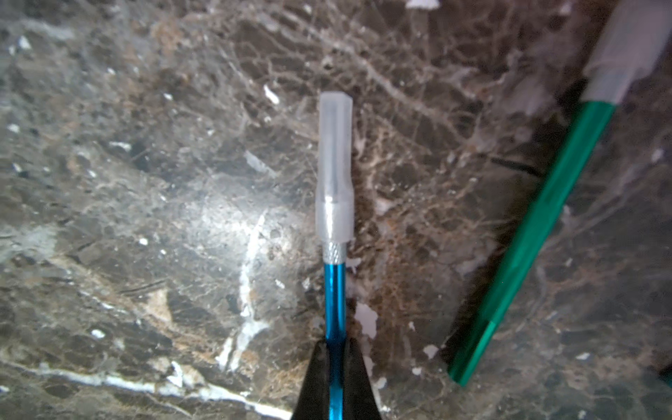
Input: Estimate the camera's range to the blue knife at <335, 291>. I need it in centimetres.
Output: About 8.2cm
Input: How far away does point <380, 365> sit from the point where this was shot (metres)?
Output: About 0.098m
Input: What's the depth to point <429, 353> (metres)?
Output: About 0.094m
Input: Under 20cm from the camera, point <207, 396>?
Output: Yes
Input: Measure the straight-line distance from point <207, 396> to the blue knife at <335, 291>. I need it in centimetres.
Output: About 8.5cm
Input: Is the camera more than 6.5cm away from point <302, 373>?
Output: Yes
